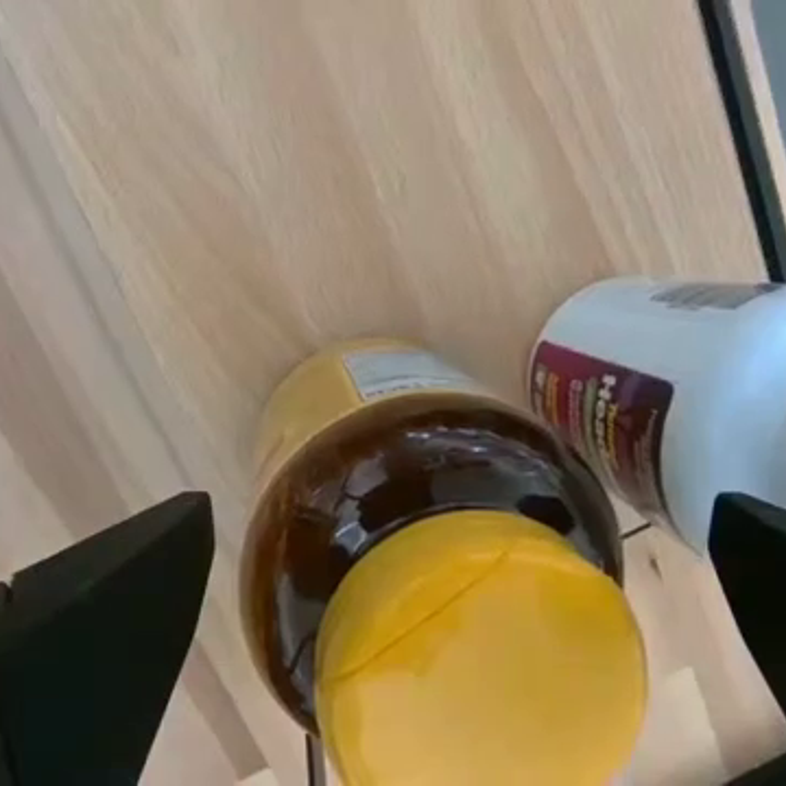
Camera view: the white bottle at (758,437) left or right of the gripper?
right
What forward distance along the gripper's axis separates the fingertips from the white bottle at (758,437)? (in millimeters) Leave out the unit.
24
